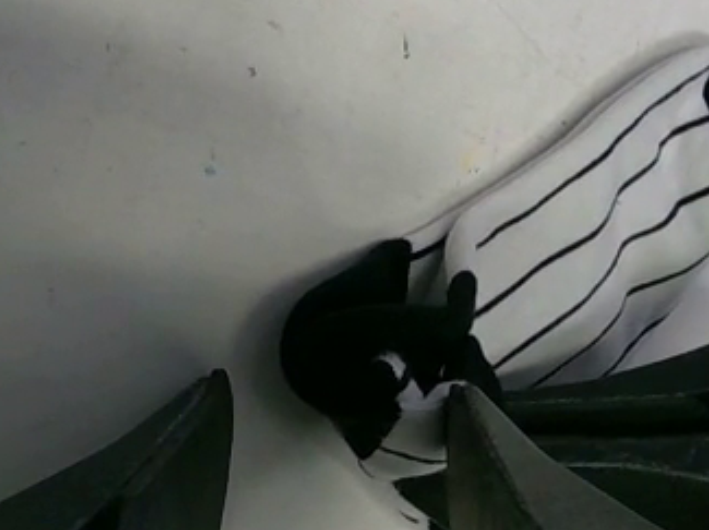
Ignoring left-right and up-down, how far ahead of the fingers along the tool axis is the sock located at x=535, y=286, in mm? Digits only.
53
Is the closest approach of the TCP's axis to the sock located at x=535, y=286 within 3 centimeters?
nope
